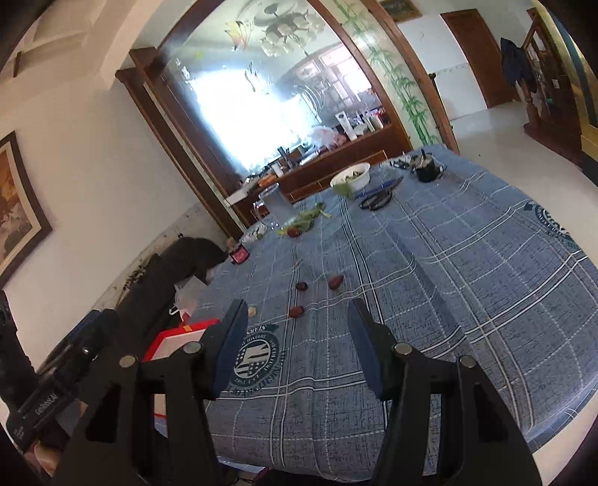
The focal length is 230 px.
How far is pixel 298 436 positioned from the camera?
20.1cm

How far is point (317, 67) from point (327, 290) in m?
1.23

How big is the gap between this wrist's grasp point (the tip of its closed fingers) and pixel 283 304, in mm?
332

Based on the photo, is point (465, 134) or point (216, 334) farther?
point (465, 134)

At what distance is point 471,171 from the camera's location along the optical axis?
1.309 feet

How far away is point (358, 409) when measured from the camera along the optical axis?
0.655ft

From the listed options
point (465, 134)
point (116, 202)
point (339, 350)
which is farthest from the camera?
point (465, 134)

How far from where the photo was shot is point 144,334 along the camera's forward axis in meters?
1.04

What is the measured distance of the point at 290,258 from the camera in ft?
1.95

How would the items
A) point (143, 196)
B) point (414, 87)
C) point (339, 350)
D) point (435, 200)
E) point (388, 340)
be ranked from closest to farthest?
point (388, 340) → point (339, 350) → point (435, 200) → point (414, 87) → point (143, 196)

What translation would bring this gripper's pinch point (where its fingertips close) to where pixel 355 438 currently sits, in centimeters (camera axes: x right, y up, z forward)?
(6.0, -16.0, 4.1)

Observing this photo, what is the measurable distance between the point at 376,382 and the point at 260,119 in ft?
5.11

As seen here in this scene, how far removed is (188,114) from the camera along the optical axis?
1.41 meters

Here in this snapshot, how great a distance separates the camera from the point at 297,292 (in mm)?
460

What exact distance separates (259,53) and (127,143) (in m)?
1.28

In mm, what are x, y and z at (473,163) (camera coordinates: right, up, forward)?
(437, 207, 415)

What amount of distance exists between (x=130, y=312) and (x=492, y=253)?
154.6 centimetres

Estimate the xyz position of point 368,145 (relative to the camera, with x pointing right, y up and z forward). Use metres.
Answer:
(0.359, 0.505, 1.031)

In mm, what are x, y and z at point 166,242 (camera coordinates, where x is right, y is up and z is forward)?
(-1013, 42, 1605)

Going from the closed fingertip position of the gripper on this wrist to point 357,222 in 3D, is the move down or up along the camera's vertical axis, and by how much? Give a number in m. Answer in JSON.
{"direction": "up", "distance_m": 0.096}

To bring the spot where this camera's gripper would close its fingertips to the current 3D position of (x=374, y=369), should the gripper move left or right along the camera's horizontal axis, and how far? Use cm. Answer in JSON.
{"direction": "right", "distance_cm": 2.7}

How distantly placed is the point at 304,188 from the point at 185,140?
0.95m

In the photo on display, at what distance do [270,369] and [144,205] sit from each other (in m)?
1.71

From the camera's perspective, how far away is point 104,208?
120.0 centimetres

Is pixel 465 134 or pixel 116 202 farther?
pixel 465 134

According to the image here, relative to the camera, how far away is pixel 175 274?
1.37 meters

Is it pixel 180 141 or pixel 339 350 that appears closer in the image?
pixel 339 350
